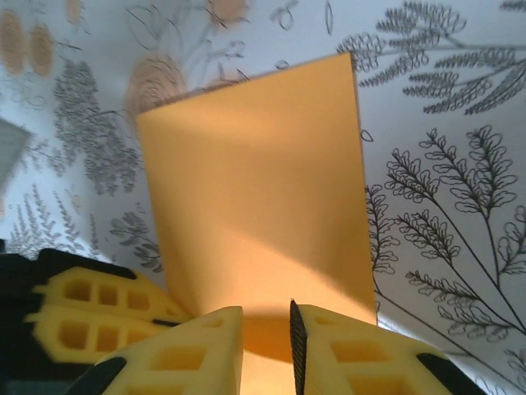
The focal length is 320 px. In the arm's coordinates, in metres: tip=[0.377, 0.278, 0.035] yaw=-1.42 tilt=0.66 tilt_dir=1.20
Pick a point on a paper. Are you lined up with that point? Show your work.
Paper: at (255, 197)
Going straight down, the gripper lands at: (304, 292)
Gap right in the image ≈ -0.019 m
Gap up in the image ≈ 0.032 m
Image right, in the arm's axes = (cos(yaw), sin(yaw)) = (cos(-1.42), sin(-1.42)) = (0.150, -0.989)
Image up, in the arm's axes = (-sin(yaw), cos(yaw)) = (0.989, 0.150)
Move = gap right × image right + gap up × image up = -0.019 × (0.150, -0.989) + 0.032 × (0.989, 0.150) = (0.029, 0.024) m
New position = tip + move = (0.377, 0.278) + (0.029, 0.024) = (0.406, 0.302) m
Distance to move = √(0.029² + 0.024²) = 0.038 m
Lined up (within 0.02 m)? 0.038 ≥ 0.02, so no
